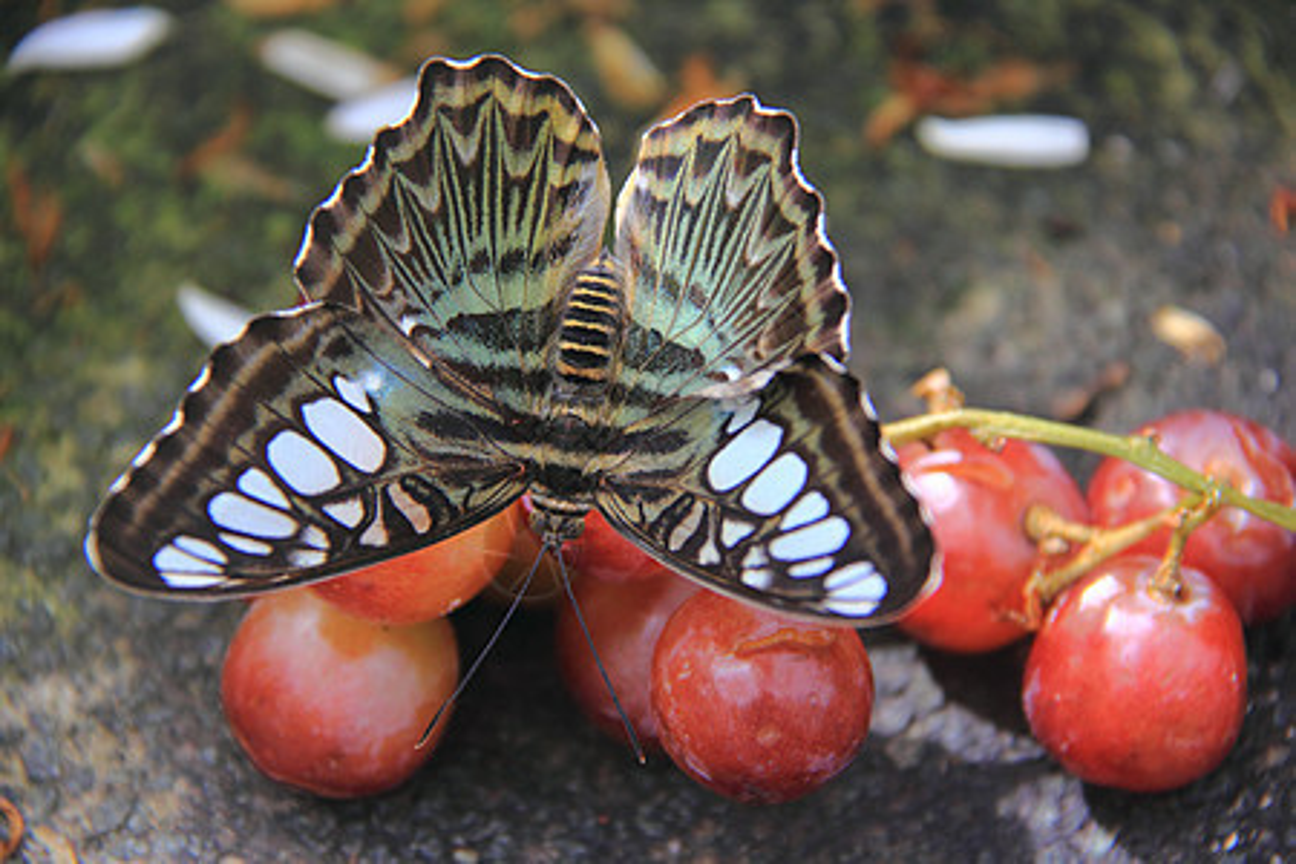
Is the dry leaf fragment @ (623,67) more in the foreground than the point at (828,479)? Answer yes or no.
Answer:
no
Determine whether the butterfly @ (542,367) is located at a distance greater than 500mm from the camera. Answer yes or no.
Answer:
no
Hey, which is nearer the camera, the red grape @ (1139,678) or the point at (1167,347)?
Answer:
The red grape @ (1139,678).
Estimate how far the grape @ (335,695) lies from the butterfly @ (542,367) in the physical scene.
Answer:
3.9cm
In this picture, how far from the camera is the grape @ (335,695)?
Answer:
Close to 20.6cm.
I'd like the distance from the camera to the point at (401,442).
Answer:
I'd estimate 20.1cm.
